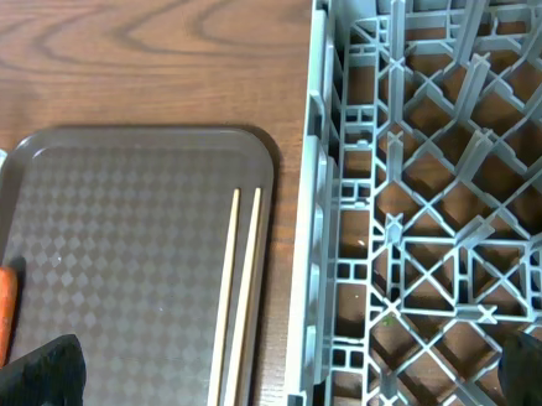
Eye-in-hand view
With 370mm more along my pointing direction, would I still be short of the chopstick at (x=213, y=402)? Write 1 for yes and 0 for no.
0

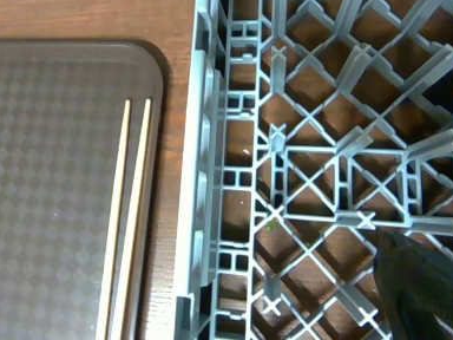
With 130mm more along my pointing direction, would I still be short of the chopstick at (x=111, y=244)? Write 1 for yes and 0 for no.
1

